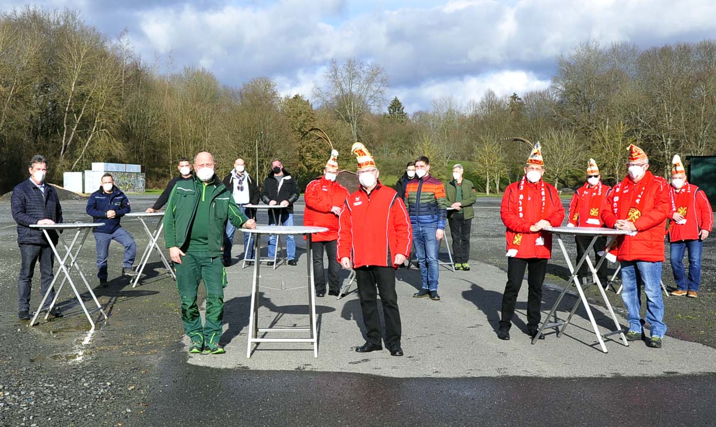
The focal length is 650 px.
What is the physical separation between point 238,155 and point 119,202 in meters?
48.1

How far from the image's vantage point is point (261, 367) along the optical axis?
5914 mm

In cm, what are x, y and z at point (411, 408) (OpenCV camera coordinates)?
(40, 144, 480)

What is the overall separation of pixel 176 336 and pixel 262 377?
6.28 ft

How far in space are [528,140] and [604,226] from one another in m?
67.5

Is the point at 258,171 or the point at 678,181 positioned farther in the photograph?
the point at 258,171

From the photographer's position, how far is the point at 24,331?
7.38m

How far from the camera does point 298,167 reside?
7350 centimetres

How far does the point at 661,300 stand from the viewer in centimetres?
673

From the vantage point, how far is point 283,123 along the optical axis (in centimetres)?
6319

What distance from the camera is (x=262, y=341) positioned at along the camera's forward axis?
254 inches

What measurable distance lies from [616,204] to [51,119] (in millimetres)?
62435

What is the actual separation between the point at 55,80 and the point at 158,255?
52110mm

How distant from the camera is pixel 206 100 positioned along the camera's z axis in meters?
71.8

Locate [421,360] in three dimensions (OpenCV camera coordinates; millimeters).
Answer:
(604, 1394, 6160)

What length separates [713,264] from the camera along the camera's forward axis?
42.8ft

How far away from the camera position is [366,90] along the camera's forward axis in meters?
76.2

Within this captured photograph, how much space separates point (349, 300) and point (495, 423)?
5.11 m

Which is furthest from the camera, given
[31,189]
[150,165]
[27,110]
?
[150,165]

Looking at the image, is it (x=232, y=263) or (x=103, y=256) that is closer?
(x=103, y=256)

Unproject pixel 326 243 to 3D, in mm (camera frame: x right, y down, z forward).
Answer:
(-478, 455, 9898)

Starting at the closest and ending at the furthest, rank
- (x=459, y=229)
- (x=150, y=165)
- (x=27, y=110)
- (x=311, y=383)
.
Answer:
(x=311, y=383), (x=459, y=229), (x=27, y=110), (x=150, y=165)
